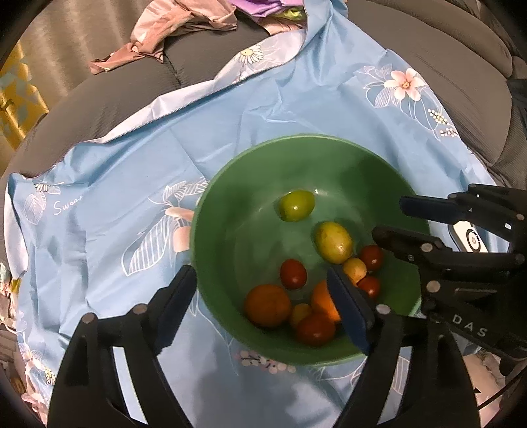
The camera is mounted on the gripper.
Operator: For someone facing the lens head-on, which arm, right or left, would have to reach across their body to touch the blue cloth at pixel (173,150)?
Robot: left
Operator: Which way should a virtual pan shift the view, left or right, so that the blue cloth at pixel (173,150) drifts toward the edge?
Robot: right
